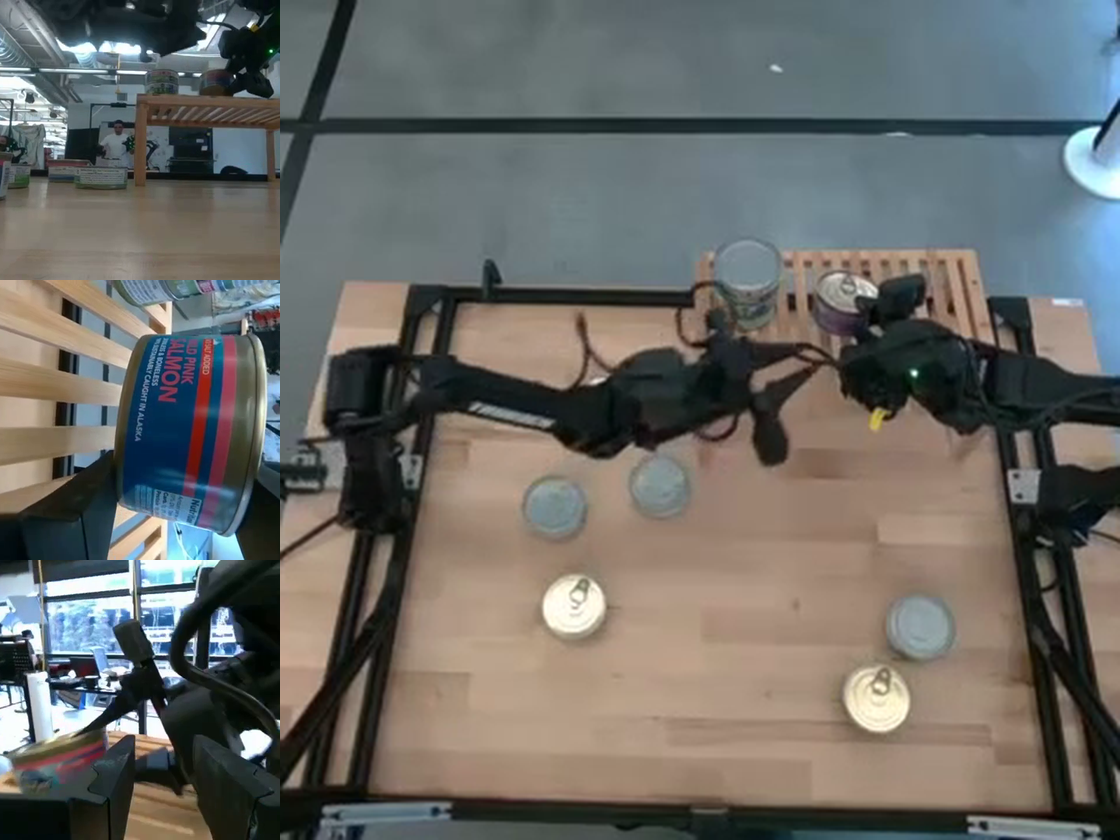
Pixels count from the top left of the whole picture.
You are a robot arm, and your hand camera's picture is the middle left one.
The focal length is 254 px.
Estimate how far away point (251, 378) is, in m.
0.086
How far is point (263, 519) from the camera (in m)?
0.069
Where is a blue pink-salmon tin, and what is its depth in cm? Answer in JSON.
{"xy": [187, 413], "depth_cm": 8.6}
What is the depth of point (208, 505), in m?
0.090
